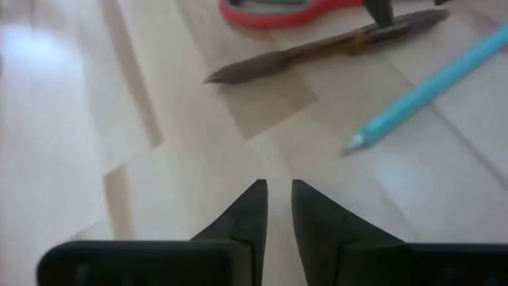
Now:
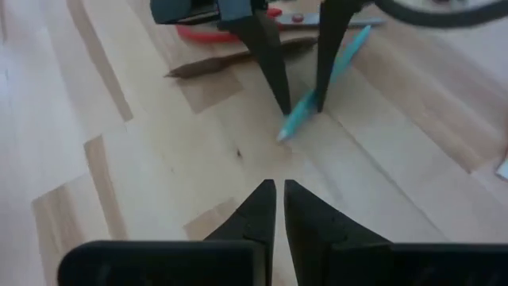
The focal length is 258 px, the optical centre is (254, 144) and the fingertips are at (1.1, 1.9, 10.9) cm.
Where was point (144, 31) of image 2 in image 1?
[177, 16]
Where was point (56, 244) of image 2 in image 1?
out of view
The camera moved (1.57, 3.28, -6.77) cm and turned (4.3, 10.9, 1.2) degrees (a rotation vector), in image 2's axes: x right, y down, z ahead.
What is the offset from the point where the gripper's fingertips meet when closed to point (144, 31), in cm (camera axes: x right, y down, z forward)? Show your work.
Match in image 1: (177, 16)
Lens distortion: small, but there's too little parallax to triangulate reliably
Estimated depth ~ 26.1 cm
Right of the camera ~ -11.3 cm
Down from the camera ~ -11.6 cm
Offset = (right, down, depth) - fingertips = (-11.3, -11.6, 26.1) - (1.1, 1.9, 10.9) = (-12.4, -13.5, 15.2) cm
Is that point where the fingertips would close? no
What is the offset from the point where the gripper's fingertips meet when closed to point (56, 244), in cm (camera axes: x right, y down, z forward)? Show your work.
Match in image 1: out of view, so can't triangulate
Estimated depth ~ 16.9 cm
Right of the camera ~ -13.2 cm
Down from the camera ~ 6.6 cm
Offset = (right, down, depth) - fingertips = (-13.2, 6.6, 16.9) - (1.1, 1.9, 10.9) = (-14.3, 4.7, 6.0) cm
Is that point where the fingertips would close? no
